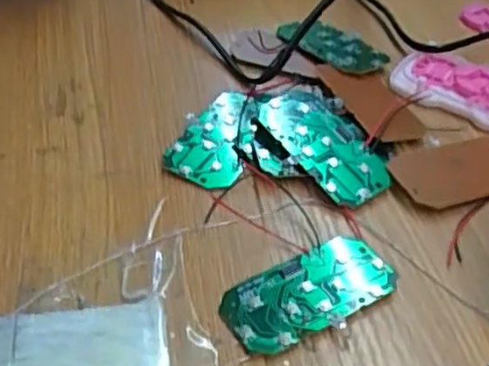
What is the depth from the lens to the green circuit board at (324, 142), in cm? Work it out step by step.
Edges: (275, 96), (378, 195)
Actual size across the line of sight ≈ 7.2 cm
Size in pixels = √((378 − 275)² + (195 − 96)²) = 143 px
Focal length ≈ 670 px
Depth = focal length × actual size / size in pixels = 670 × 7.2 / 143 = 33.7 cm
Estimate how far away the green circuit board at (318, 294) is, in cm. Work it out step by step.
Edges: (230, 332), (380, 257)
Actual size across the line of sight ≈ 7.0 cm
Size in pixels = √((380 − 230)² + (332 − 257)²) = 168 px
Depth = focal length × actual size / size in pixels = 670 × 7.0 / 168 = 27.9 cm
